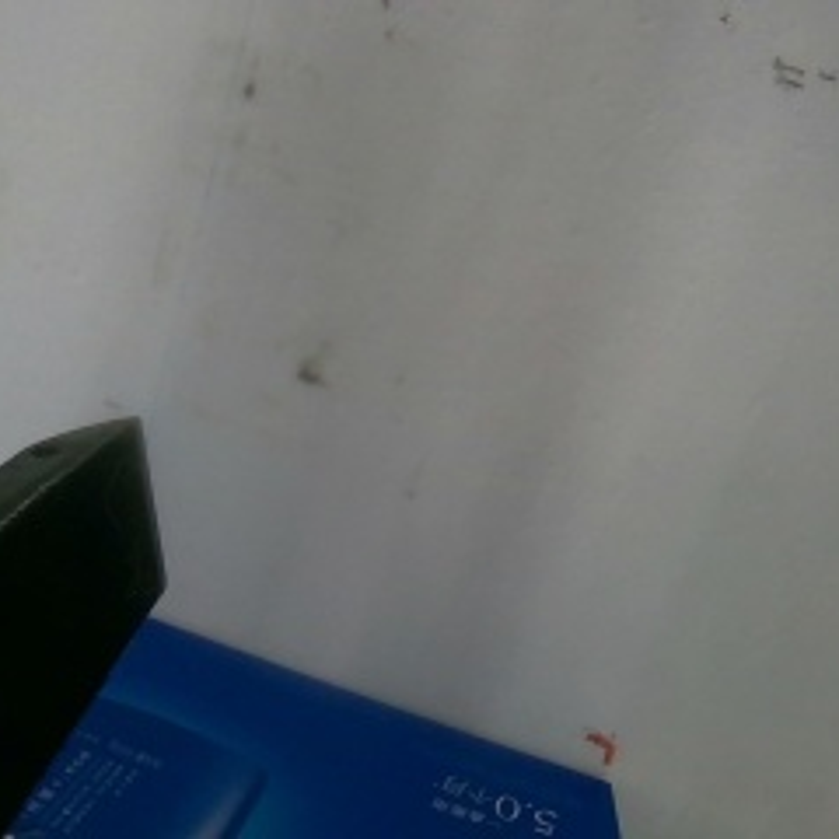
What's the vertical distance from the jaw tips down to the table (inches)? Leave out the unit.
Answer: 3.6
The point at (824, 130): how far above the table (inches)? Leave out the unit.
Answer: 0.0
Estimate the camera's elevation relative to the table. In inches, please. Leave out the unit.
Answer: 8.0
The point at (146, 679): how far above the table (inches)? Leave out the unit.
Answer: 0.9
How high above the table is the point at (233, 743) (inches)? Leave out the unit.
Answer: 1.3
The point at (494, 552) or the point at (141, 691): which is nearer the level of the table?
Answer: point at (494, 552)
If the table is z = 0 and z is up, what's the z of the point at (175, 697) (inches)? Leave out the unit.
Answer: 1.0
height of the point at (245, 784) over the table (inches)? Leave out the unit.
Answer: 1.7
